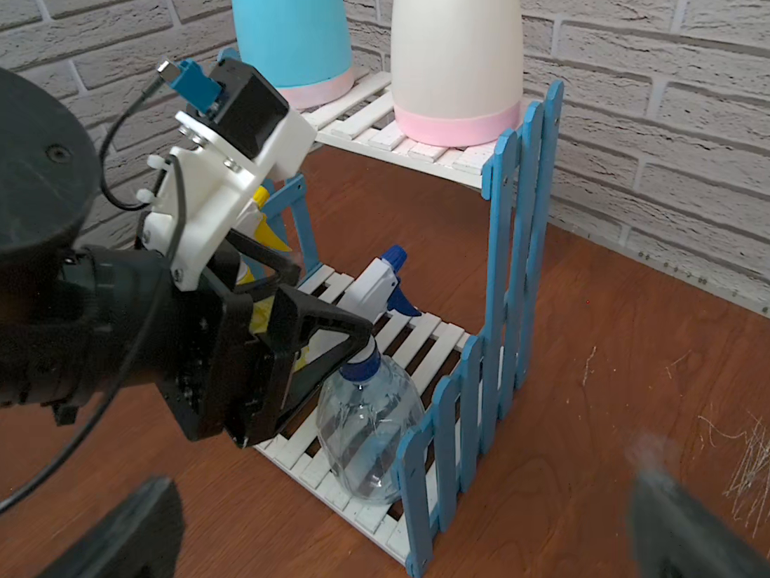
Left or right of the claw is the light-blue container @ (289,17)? Left, as far as I can tell.
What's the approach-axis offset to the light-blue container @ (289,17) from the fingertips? Still 294mm.
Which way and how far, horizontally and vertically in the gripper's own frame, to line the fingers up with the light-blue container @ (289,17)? Move 86mm to the left and 66mm up.
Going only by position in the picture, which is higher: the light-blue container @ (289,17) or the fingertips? In the picture, the light-blue container @ (289,17) appears higher than the fingertips.
